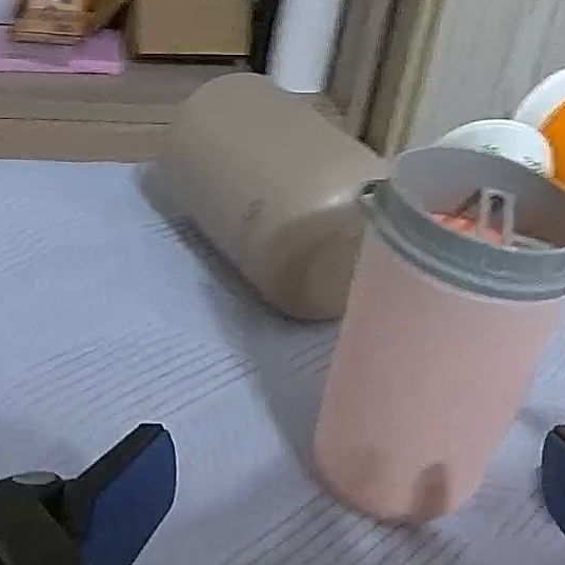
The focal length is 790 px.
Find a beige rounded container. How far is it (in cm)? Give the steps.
Position in the image: (268, 196)
Edges: (219, 255), (341, 126)
Apparent size = sqrt((341 - 219)**2 + (255 - 126)**2) = 178 px
Physical size ~ 7.4 cm
Depth = focal length * physical size / apparent size = 790 * 7.4 / 178 = 32.8 cm
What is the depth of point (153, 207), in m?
0.38
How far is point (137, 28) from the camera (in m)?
0.72
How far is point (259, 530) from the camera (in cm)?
23.6
